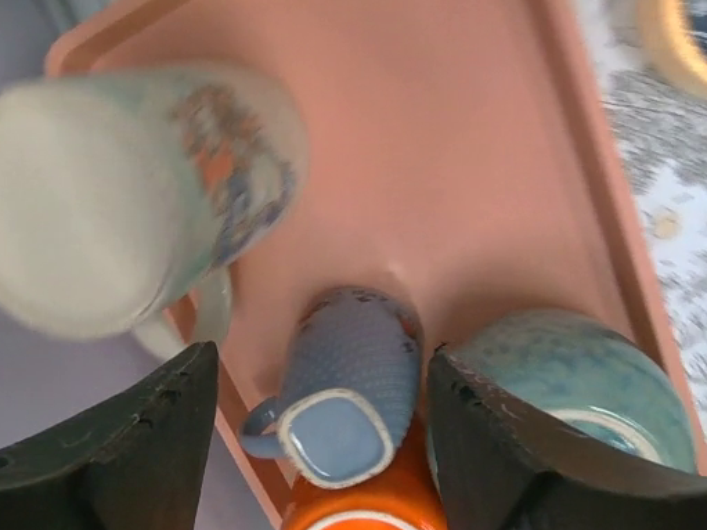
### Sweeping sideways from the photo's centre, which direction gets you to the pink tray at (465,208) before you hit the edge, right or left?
right

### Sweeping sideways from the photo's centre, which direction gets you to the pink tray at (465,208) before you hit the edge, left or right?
right

